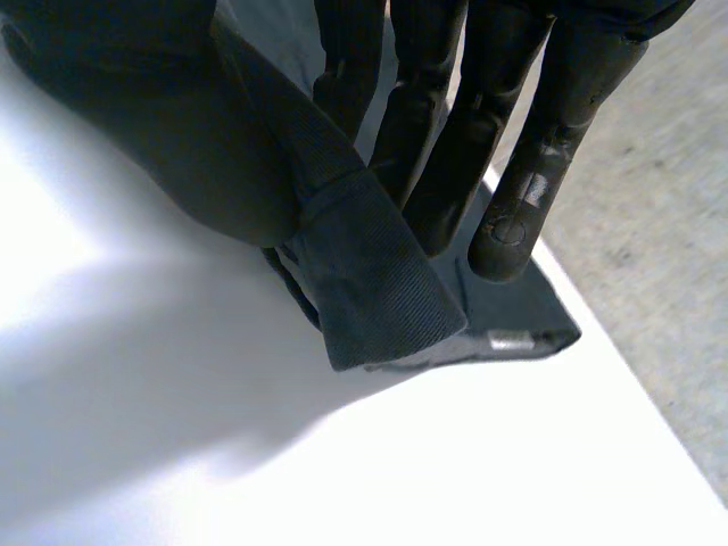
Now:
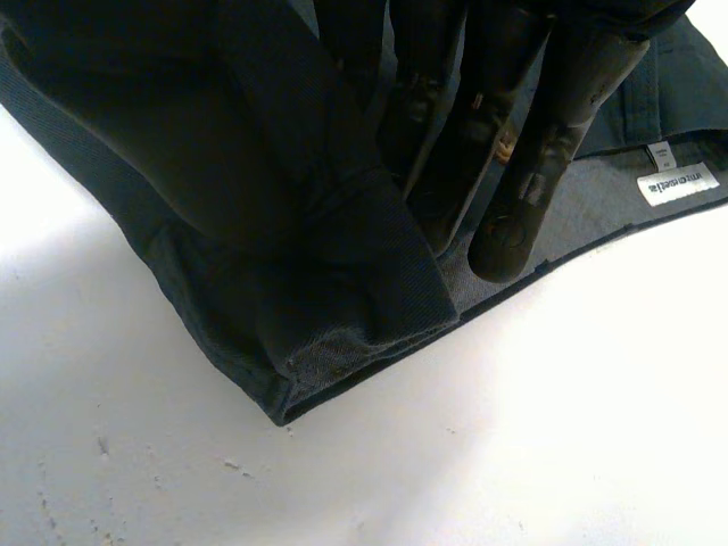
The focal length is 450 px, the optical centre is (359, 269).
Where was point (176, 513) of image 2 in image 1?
out of view
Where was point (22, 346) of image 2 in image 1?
out of view
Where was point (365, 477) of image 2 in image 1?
out of view
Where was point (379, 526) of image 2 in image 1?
out of view
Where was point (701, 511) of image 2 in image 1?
out of view
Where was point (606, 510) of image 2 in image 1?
out of view
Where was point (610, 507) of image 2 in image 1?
out of view
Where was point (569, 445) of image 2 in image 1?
out of view
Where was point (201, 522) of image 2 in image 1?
out of view
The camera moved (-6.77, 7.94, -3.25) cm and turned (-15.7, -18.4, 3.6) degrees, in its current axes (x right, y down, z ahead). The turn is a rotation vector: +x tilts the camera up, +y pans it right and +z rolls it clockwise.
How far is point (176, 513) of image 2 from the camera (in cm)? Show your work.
In image 1: out of view, so can't triangulate
Depth ≈ 11.1 cm
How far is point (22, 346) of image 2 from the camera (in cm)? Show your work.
In image 1: out of view, so can't triangulate
Depth ≈ 11.0 cm
